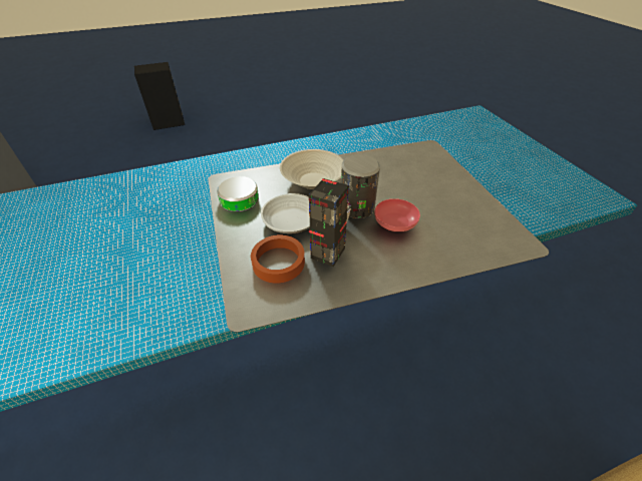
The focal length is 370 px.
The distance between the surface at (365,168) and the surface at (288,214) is 0.185 m.
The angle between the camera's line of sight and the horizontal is 44°.
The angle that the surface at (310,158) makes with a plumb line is 48°.
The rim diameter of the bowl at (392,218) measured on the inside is 0.086 m.
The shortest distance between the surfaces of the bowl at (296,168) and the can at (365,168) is 0.024 m.
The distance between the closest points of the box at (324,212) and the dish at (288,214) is 0.031 m.
